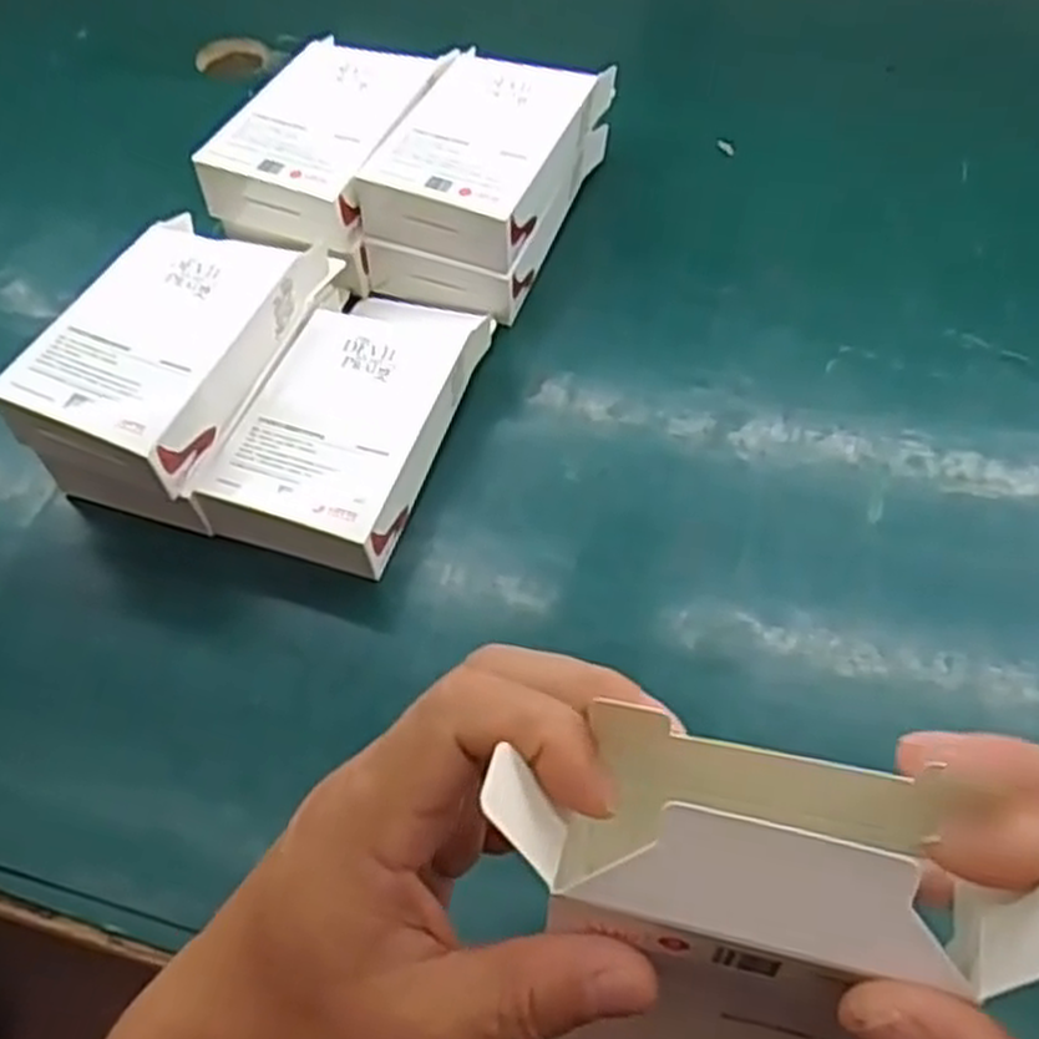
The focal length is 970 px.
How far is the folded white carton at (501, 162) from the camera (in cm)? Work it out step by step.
Opposite edges: (365, 232), (613, 71)
Physical size ≈ 18.1 cm
Size in pixels = √((613 - 365)² + (232 - 71)²) = 296 px
Depth = focal length · physical size / size in pixels = 970 · 18.1 / 296 = 59.3 cm
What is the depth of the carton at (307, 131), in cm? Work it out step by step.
Opposite edges: (208, 212), (455, 51)
Physical size ≈ 18.2 cm
Size in pixels = √((455 - 208)² + (212 - 51)²) = 295 px
Depth = focal length · physical size / size in pixels = 970 · 18.2 / 295 = 59.8 cm
